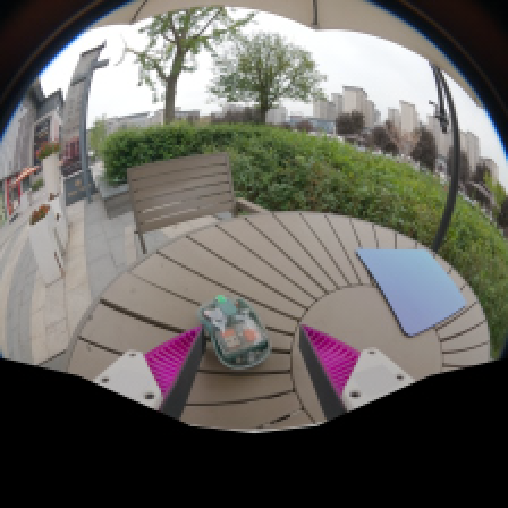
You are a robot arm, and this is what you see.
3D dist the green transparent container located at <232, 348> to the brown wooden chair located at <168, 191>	76.4 centimeters.
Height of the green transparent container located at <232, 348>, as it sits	3.0 centimeters.
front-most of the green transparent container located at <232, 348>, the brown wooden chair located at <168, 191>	The green transparent container.
